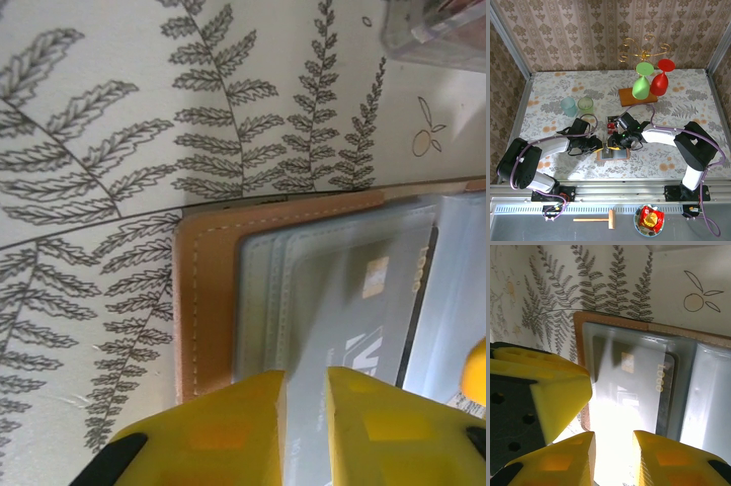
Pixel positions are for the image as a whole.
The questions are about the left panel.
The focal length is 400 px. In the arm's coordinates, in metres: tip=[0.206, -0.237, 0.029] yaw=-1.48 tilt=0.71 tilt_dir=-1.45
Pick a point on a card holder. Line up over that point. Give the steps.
Card holder: pixel (210, 304)
Going straight down, the gripper lands at: (292, 376)
Offset right in the picture: about -0.017 m
Offset up in the picture: about 0.027 m
Picture right, in the arm's axes = (cos(yaw), sin(yaw)) = (cos(-1.48), sin(-1.48)) = (0.091, -0.996)
Picture up, in the arm's axes = (-sin(yaw), cos(yaw)) = (0.996, 0.091)
Move = offset right * picture right + offset up * picture up = -0.017 * (0.091, -0.996) + 0.027 * (0.996, 0.091) = (0.025, 0.019) m
New position = tip + move = (0.206, -0.237) + (0.025, 0.019) = (0.231, -0.218) m
Length of the move = sqrt(0.025^2 + 0.019^2) = 0.031 m
Lined up before the move (within 0.02 m)? 0.031 >= 0.02, so no
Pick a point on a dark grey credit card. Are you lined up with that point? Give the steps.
Dark grey credit card: pixel (366, 324)
Going straight down, the gripper lands at: (292, 376)
Offset right in the picture: about 0.026 m
Offset up in the picture: about 0.004 m
Picture right, in the arm's axes = (cos(yaw), sin(yaw)) = (cos(-1.48), sin(-1.48)) = (0.091, -0.996)
Picture up, in the arm's axes = (-sin(yaw), cos(yaw)) = (0.996, 0.091)
Move = offset right * picture right + offset up * picture up = 0.026 * (0.091, -0.996) + 0.004 * (0.996, 0.091) = (0.006, -0.026) m
New position = tip + move = (0.206, -0.237) + (0.006, -0.026) = (0.212, -0.263) m
Length of the move = sqrt(0.006^2 + (-0.026)^2) = 0.027 m
Lined up (within 0.02 m)? 0.027 >= 0.02, so no
